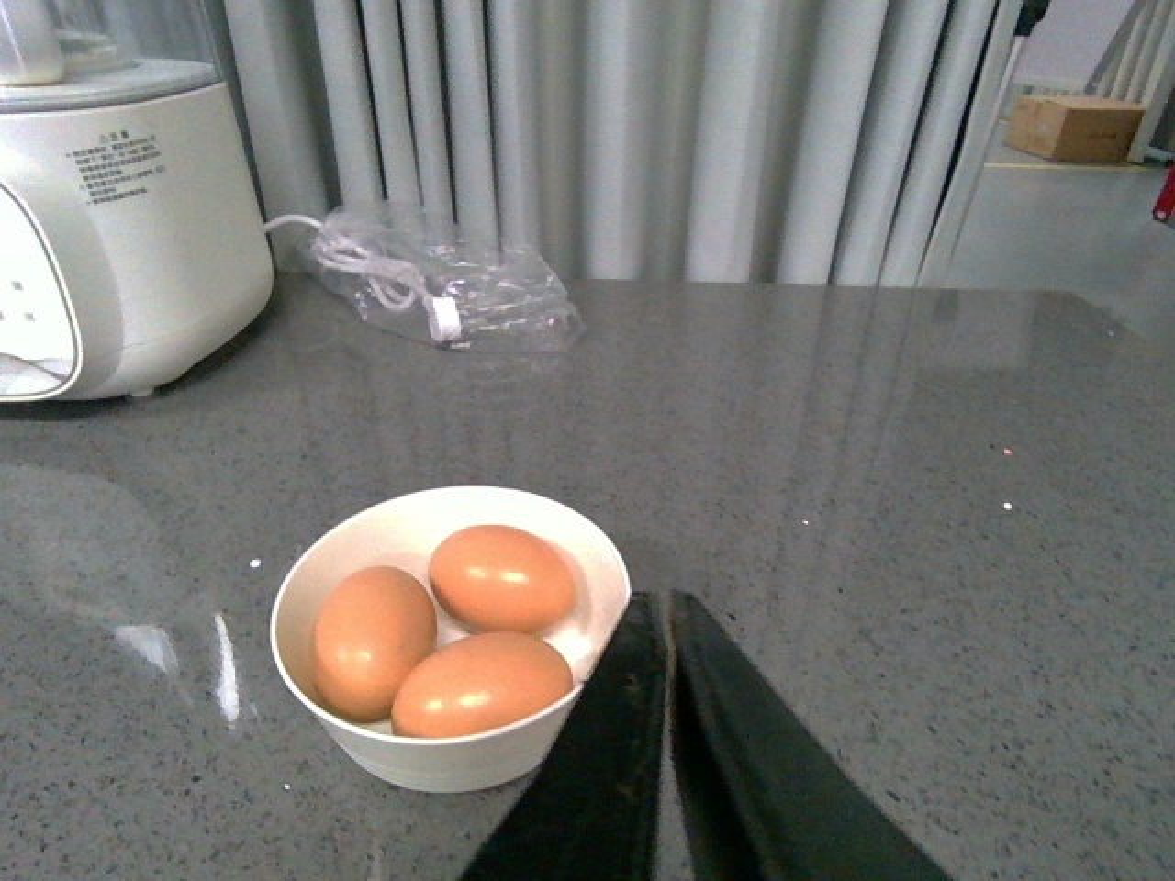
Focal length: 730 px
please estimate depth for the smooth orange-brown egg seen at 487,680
21.9 cm

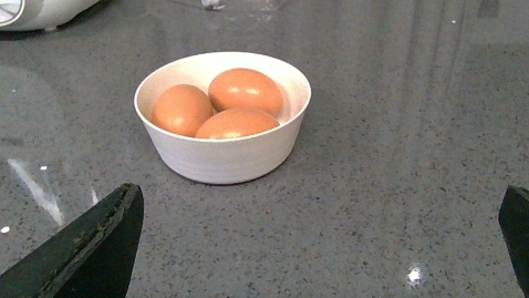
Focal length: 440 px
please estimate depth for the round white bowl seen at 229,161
26.5 cm

